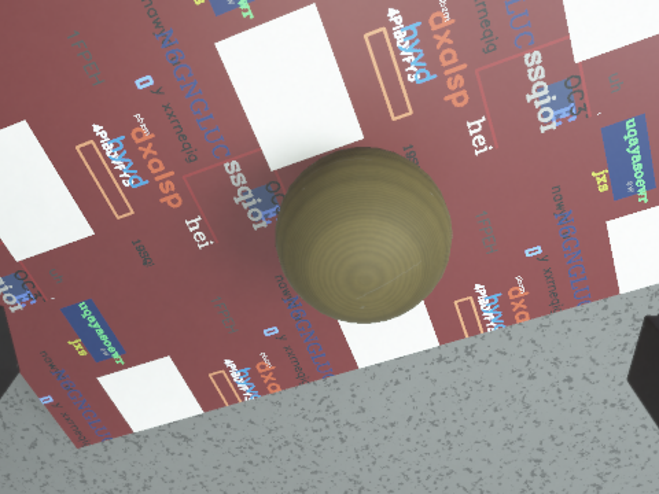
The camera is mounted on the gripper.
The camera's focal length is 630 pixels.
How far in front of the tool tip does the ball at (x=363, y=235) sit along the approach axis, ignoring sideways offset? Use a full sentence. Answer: The ball at (x=363, y=235) lies ahead of the gripper tips, along the gripper axis, by 30 millimeters.
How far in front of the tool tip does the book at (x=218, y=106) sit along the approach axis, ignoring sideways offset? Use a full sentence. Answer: The book at (x=218, y=106) lies ahead of the gripper tips, along the gripper axis, by 68 millimeters.
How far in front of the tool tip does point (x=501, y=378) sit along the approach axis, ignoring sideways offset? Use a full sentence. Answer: Point (x=501, y=378) lies ahead of the gripper tips, along the gripper axis, by 82 millimeters.
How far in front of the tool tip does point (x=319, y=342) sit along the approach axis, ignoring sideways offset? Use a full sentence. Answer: Point (x=319, y=342) lies ahead of the gripper tips, along the gripper axis, by 69 millimeters.
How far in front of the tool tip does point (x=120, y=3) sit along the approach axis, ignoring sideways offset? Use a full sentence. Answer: Point (x=120, y=3) lies ahead of the gripper tips, along the gripper axis, by 68 millimeters.
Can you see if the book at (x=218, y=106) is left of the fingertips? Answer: yep
